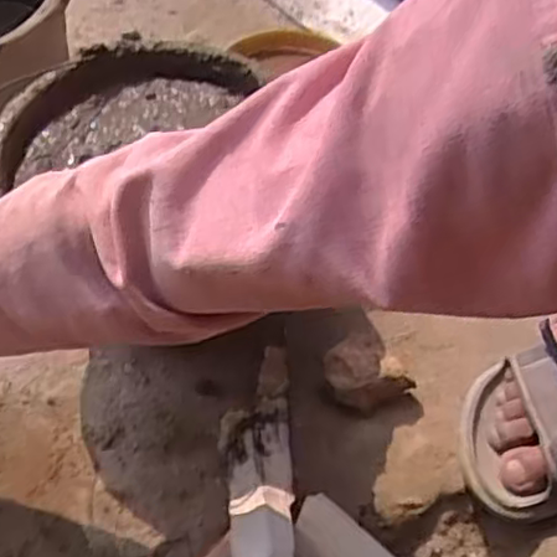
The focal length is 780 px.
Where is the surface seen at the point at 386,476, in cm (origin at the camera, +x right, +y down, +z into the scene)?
(8.0, 14.6, 59.9)

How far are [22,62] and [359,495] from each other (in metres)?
0.44

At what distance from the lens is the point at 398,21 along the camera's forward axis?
259 millimetres

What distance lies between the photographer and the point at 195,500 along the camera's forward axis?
57.9 cm

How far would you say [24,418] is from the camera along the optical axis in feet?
1.99

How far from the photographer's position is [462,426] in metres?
0.60

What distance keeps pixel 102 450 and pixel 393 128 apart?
16.43 inches

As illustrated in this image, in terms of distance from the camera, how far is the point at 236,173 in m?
0.31

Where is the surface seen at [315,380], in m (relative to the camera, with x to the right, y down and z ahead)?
(0.029, 0.078, 0.615)

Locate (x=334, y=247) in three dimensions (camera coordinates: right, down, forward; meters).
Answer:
(0.020, -0.011, 0.284)

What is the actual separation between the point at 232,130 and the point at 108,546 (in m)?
0.36

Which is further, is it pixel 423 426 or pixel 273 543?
pixel 423 426

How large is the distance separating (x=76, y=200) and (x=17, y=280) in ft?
0.17

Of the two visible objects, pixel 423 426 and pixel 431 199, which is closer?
pixel 431 199

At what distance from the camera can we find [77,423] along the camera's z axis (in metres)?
0.60

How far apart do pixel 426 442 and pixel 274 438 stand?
0.12 m

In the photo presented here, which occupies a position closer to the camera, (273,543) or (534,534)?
(273,543)

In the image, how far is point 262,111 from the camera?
312 mm

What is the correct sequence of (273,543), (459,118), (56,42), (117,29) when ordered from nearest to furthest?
(459,118), (273,543), (56,42), (117,29)

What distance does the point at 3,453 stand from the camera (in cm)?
59.3

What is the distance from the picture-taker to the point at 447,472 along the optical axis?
1.977ft

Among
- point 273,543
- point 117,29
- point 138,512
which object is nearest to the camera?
point 273,543

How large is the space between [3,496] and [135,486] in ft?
0.31
